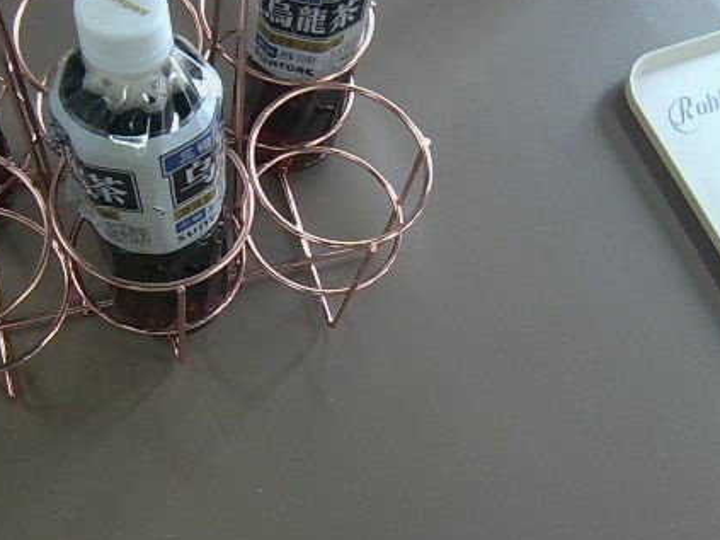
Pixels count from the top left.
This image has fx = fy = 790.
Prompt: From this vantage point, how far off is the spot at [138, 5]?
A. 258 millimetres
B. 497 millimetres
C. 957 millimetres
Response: A

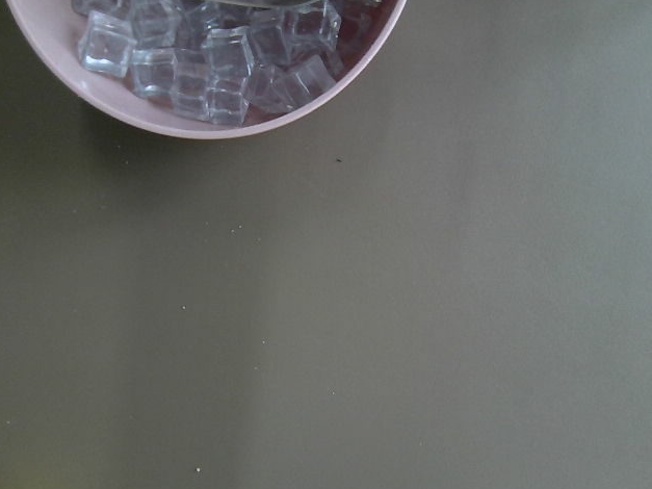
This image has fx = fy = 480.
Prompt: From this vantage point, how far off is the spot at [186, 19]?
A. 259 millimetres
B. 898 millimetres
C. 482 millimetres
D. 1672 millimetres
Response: A

